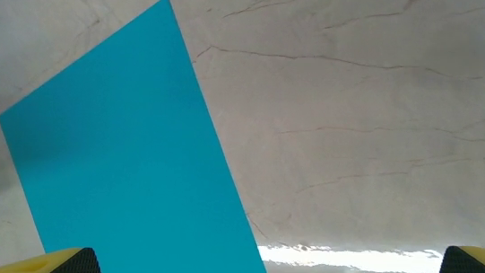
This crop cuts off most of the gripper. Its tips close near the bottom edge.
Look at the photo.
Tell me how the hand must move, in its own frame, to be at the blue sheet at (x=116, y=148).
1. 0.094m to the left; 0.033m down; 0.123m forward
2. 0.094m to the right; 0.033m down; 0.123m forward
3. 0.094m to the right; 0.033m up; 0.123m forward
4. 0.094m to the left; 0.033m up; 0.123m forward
1.
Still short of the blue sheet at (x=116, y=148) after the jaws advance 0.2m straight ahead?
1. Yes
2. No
2.
